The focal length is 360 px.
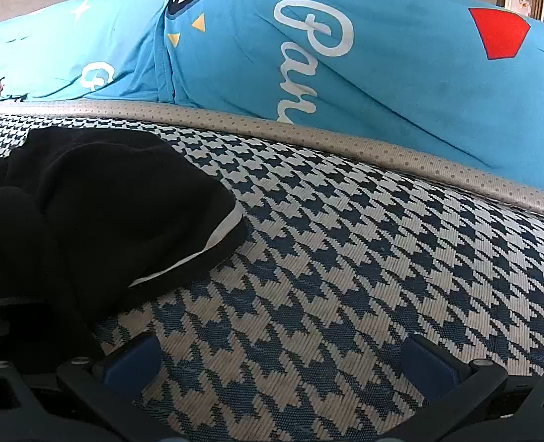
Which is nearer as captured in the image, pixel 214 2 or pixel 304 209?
pixel 304 209

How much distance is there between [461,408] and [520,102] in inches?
11.90

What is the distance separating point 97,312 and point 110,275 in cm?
1.8

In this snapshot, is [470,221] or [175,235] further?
[470,221]

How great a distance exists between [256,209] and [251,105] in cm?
16.9

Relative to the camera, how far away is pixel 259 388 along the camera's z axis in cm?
13.1

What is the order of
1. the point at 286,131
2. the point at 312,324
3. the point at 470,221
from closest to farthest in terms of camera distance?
1. the point at 312,324
2. the point at 470,221
3. the point at 286,131

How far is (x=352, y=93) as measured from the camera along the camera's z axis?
31.7cm

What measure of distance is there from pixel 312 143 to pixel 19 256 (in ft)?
0.80

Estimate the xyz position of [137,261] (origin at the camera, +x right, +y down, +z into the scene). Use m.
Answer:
(-0.064, 0.018, 0.165)

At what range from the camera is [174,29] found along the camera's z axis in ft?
1.20

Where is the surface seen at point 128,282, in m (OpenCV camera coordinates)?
(-0.067, 0.027, 0.160)

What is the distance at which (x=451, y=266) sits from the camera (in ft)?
0.61

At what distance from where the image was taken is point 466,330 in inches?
5.92

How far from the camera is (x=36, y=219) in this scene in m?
0.15

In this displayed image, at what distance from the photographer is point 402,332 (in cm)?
15.2

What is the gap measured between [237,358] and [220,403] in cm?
2.2

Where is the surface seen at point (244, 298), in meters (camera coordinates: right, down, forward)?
(-0.013, 0.036, 0.168)

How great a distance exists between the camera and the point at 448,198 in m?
0.25

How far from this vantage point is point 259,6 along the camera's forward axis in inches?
12.91

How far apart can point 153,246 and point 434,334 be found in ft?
0.45

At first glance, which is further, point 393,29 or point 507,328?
point 393,29

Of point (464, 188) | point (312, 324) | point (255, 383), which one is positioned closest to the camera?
point (255, 383)
